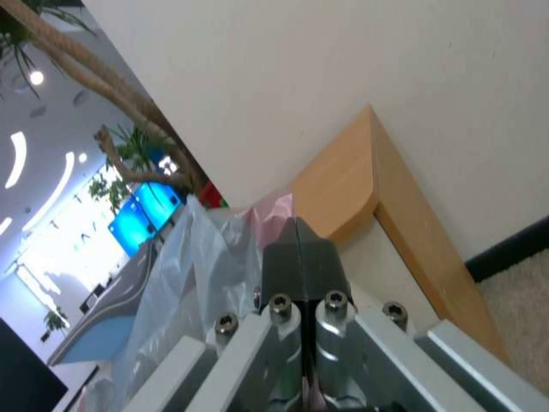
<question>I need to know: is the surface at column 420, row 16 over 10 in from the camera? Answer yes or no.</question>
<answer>Yes</answer>
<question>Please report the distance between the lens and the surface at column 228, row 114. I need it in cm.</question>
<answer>70.0 cm</answer>
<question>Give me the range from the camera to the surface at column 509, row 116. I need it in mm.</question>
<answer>546 mm</answer>
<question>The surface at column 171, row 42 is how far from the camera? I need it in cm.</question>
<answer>67.5 cm</answer>
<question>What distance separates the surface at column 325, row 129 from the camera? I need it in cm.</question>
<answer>64.9 cm</answer>
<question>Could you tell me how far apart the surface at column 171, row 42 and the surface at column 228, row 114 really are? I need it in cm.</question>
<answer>18.6 cm</answer>
